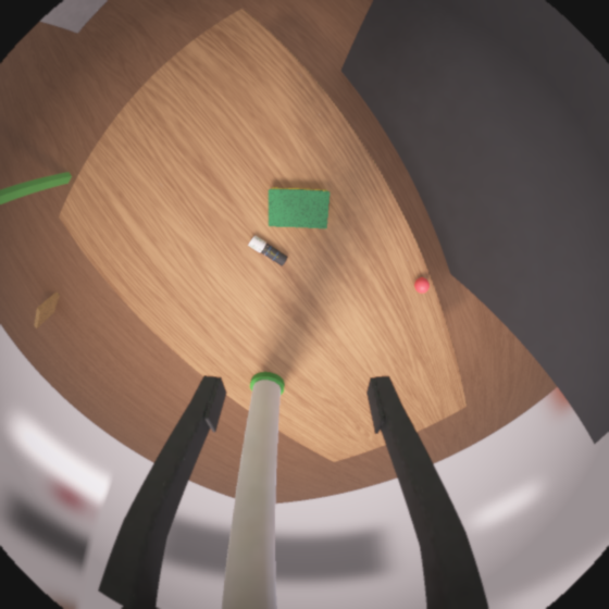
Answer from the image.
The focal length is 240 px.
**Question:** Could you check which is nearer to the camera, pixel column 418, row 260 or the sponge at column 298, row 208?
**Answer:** sponge at column 298, row 208

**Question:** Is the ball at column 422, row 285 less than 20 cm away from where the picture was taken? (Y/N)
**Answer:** N.

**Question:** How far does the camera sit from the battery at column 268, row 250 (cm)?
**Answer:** 40.0

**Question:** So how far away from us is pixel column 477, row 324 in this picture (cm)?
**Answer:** 153.2

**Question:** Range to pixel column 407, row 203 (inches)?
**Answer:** 43.7

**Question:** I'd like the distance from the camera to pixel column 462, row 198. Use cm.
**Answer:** 69.5

